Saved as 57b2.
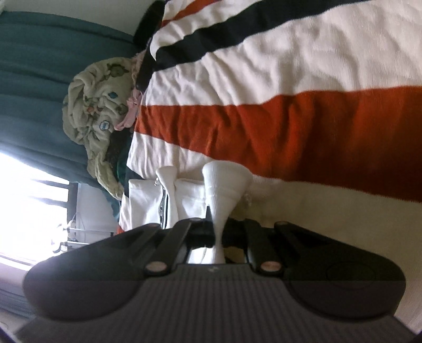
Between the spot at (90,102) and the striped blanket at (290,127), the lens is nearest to the striped blanket at (290,127).
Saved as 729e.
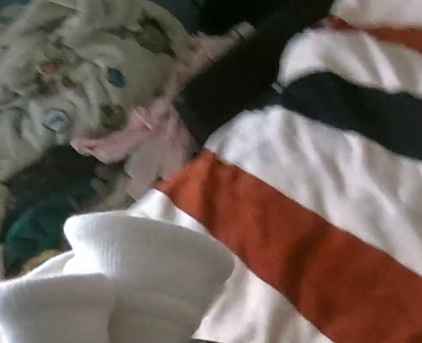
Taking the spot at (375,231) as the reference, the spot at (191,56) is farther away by 920 millimeters.
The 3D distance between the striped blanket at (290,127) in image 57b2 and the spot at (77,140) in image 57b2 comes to 1618 millimeters.
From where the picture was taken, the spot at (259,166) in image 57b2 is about 213 millimeters away.
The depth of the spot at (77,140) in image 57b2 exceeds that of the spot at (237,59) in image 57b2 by 1011 millimeters.
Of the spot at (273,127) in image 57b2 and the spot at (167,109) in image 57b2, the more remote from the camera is the spot at (167,109) in image 57b2.
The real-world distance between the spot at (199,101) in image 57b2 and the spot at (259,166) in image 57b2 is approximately 195 millimeters.
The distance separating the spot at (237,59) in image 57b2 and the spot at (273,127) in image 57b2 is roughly 140 millimeters.
